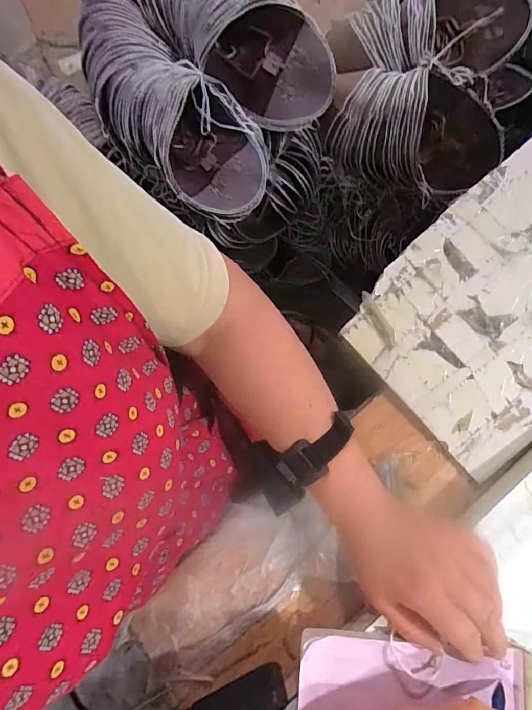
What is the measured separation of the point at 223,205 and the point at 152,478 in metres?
0.581

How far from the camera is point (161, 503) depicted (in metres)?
0.254

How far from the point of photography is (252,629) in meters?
0.369

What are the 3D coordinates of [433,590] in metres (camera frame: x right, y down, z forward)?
(0.128, 0.180, 0.283)

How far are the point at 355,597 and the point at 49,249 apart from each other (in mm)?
368

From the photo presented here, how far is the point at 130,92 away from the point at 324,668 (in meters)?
0.839

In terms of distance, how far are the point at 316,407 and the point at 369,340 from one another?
0.112m

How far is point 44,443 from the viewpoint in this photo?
197mm

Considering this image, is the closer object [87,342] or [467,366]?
[87,342]

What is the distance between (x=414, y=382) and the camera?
0.388m

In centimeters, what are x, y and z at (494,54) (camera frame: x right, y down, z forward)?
(43.7, -56.7, 74.1)

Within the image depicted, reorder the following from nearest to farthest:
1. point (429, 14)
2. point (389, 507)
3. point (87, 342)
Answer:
point (87, 342)
point (389, 507)
point (429, 14)

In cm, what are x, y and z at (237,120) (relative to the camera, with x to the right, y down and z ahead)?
(-4.2, -39.5, 71.2)

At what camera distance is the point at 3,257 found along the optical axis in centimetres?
17.1

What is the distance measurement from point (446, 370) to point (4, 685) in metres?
0.383

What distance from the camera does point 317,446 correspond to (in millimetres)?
335

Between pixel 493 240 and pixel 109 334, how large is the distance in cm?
37.2

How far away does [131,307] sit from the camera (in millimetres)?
230

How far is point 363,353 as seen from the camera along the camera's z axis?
40.6cm

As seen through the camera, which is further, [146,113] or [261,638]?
[146,113]

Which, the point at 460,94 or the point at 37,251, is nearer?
the point at 37,251

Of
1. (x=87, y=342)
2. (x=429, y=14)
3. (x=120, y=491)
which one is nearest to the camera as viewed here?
(x=87, y=342)

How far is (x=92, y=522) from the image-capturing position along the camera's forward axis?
0.217 m
